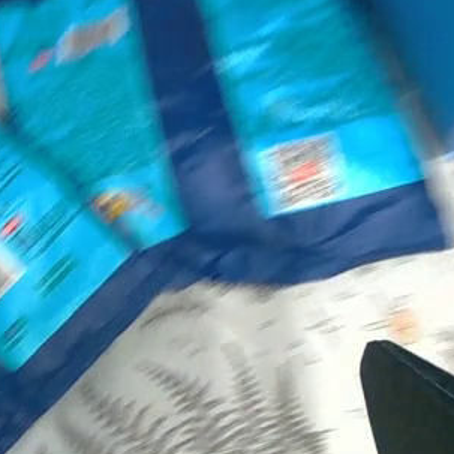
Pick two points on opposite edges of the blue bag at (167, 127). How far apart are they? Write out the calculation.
Actual span ≈ 15.7 cm
Opposite edges: (51, 159), (382, 71)
Span in the image = sqrt((382 - 51)^2 + (159 - 71)^2) = 342 px
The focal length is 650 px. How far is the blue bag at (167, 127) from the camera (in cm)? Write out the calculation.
Depth = focal length * actual span / span in the image = 650 * 15.7 / 342 = 29.8 cm
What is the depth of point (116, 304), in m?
0.293
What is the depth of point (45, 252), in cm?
28.7
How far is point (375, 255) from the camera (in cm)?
29.7
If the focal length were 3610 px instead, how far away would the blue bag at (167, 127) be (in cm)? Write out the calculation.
Depth = focal length * actual span / span in the image = 3610 * 15.7 / 342 = 165.7 cm
